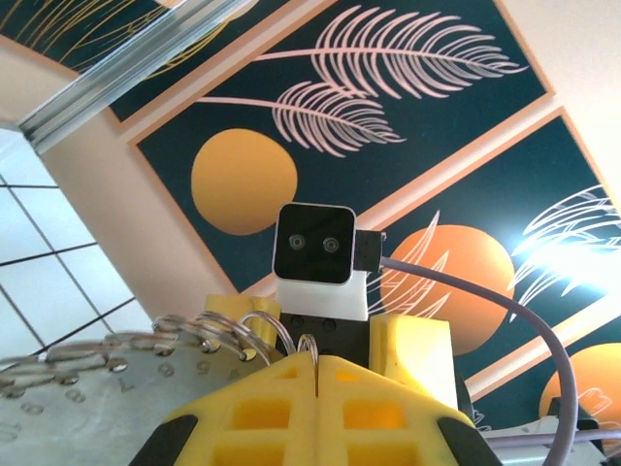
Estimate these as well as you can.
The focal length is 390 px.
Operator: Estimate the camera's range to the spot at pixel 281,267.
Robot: About 20.2 cm
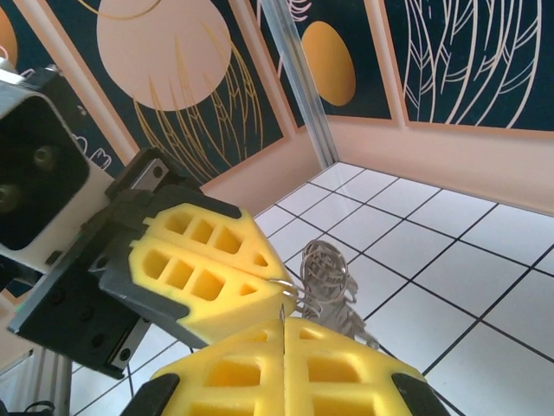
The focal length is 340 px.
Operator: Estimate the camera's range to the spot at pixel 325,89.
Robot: About 77.7 cm
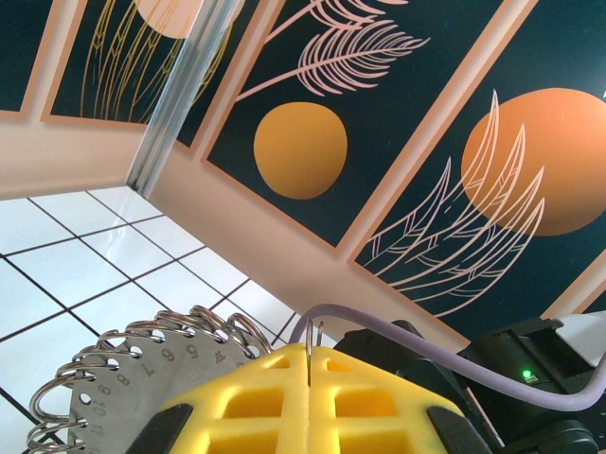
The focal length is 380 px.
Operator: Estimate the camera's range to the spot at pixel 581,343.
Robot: About 24.1 cm
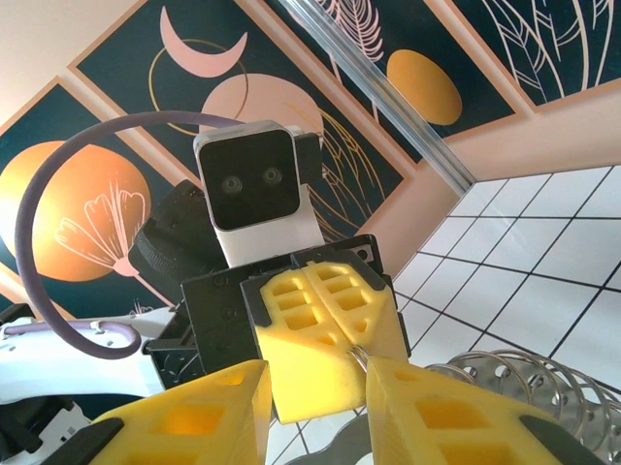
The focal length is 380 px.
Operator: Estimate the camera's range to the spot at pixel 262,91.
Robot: About 77.4 cm
